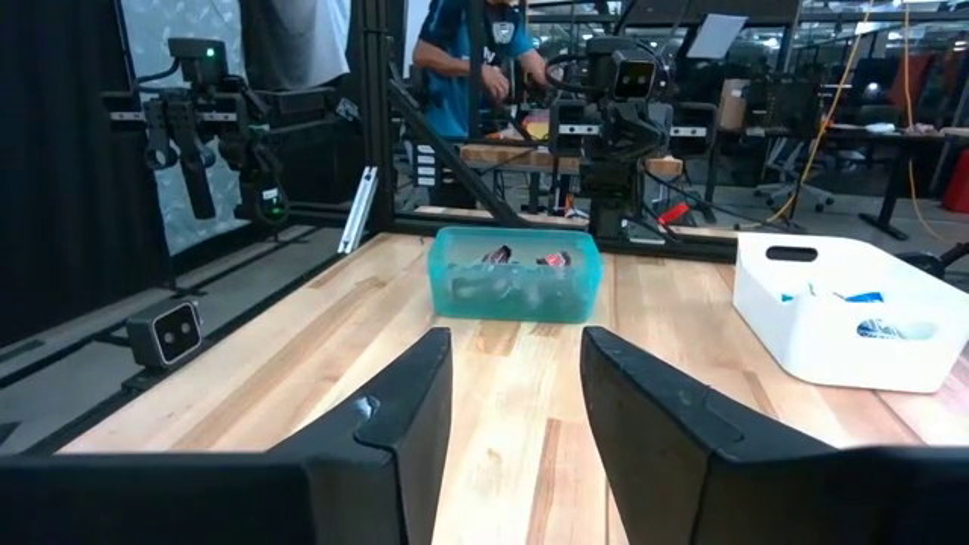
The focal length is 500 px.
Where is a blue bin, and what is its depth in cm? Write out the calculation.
Position in the image: (520, 289)
Edges: (430, 272), (599, 277)
Size in pixels = √((599 − 430)² + (277 − 272)²) = 169 px
True size ≈ 17.1 cm
Distance = focal length × true size / size in pixels = 500 × 17.1 / 169 = 50.6 cm
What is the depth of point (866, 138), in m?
3.765
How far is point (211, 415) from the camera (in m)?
0.369
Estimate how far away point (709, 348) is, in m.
0.477
